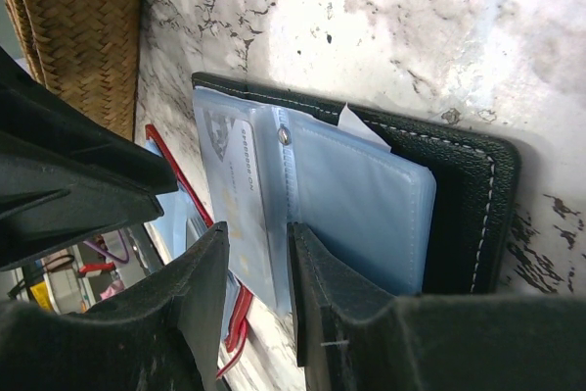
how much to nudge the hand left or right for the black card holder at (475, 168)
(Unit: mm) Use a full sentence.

The left-right offset of the black card holder at (475, 168) with respect to the end effector is 46 mm to the right.

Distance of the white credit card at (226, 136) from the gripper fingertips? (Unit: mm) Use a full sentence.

The gap from the gripper tips to the white credit card at (226, 136) is around 41 mm.

